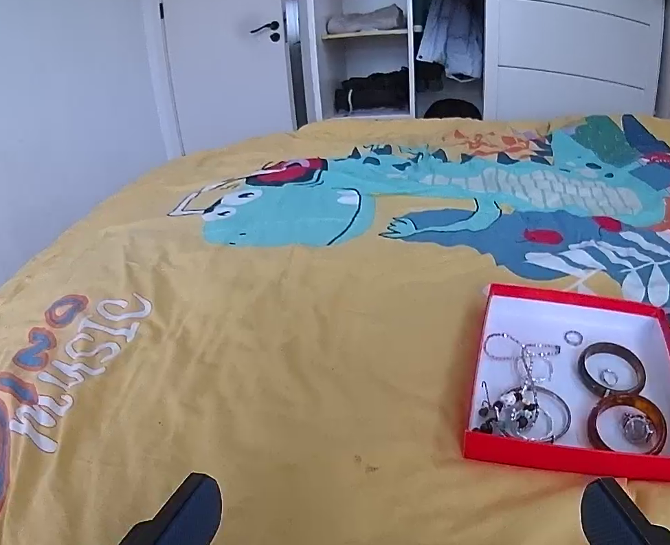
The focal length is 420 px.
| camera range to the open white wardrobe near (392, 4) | 1658 mm |
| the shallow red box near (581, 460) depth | 255 mm |
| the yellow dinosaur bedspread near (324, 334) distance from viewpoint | 464 mm |
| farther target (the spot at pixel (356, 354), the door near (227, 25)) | the door near (227, 25) |
